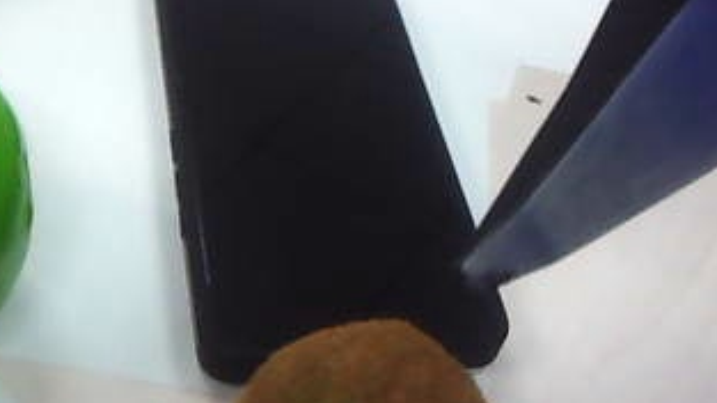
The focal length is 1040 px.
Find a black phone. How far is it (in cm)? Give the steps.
Pixel: (321, 207)
Endpoints: (174, 175), (445, 144)
Size in the image = √((445 − 174)² + (175 − 144)²) = 273 px
True size ≈ 8.0 cm
Distance = focal length × true size ÷ size in the image = 1040 × 8.0 ÷ 273 = 30.5 cm
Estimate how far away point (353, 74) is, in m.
0.319
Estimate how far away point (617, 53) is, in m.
0.180
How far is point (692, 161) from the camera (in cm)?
19.2
